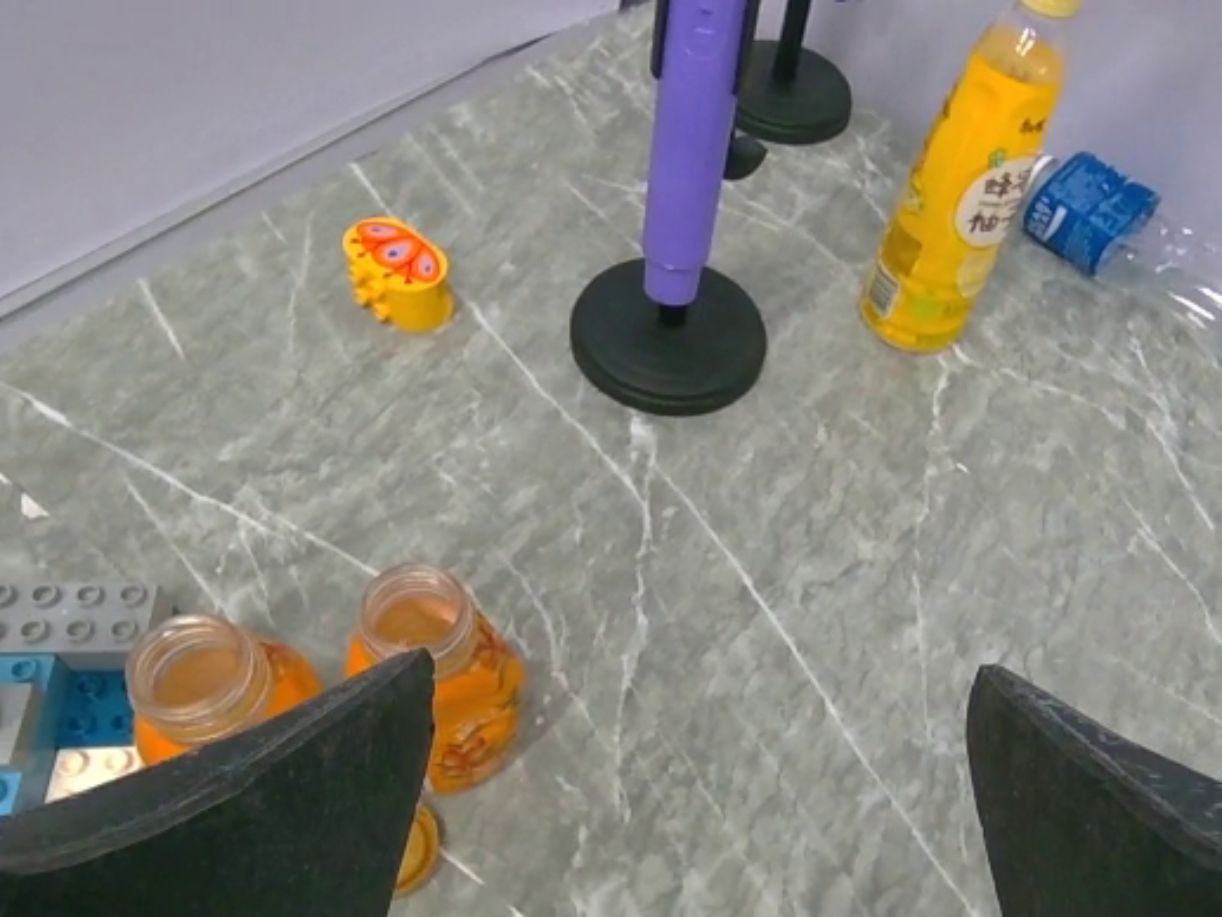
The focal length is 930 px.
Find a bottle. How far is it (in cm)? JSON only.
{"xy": [958, 211], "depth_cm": 49.0}
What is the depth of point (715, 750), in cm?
42.7
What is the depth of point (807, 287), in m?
0.59
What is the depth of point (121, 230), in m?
0.52
